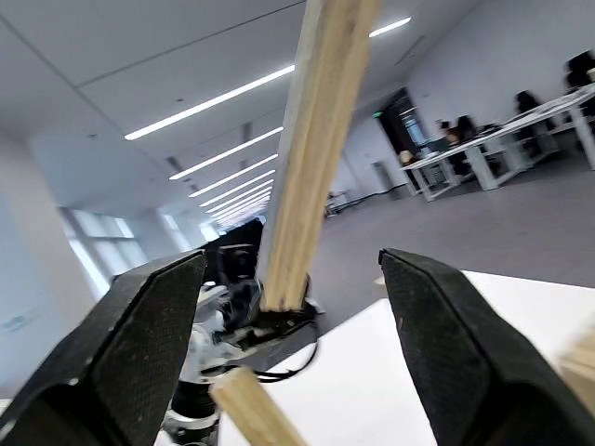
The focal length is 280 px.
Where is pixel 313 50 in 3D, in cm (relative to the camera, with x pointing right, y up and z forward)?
(0.9, 9.2, 13.7)

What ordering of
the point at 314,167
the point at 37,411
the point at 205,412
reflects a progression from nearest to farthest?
the point at 37,411 → the point at 314,167 → the point at 205,412

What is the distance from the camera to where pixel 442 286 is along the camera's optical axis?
0.066m

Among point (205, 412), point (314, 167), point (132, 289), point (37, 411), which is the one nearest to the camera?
point (37, 411)

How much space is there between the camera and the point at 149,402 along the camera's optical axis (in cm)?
6.5

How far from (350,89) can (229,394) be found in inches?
8.52

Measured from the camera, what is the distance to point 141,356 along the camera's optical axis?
0.208 feet

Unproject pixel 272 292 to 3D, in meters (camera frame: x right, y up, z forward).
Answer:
(-0.013, -0.031, 0.166)

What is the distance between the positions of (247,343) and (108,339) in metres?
0.223

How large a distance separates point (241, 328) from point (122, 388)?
209 mm

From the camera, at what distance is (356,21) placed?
13.6 centimetres

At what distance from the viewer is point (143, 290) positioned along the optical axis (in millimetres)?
66

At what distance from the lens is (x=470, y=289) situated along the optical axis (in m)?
0.066

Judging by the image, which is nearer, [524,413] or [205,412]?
[524,413]

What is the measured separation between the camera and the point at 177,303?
0.078 m

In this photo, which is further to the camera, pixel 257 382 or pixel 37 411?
pixel 257 382

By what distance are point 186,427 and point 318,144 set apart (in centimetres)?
36.3

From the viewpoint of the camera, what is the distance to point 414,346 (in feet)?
0.246

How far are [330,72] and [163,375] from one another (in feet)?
0.473

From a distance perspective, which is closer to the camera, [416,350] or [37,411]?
[37,411]

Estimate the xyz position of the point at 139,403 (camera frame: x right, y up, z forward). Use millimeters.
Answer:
(-34, -36, 63)

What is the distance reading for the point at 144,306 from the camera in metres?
0.064
